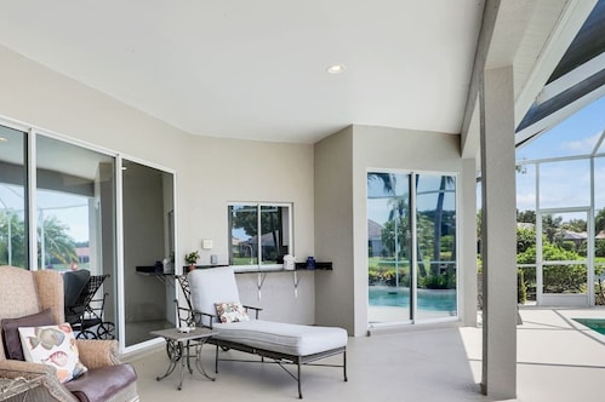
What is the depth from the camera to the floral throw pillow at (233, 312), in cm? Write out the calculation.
Opposite edges: (216, 313), (247, 312)
Actual span parallel to the image plane ≈ 34.2 cm
Span in the image = √((247 − 216)² + (313 − 312)²) = 31 px
Focal length ≈ 420 px
Depth = focal length × actual span ÷ span in the image = 420 × 34.2 ÷ 31 = 463.4 cm
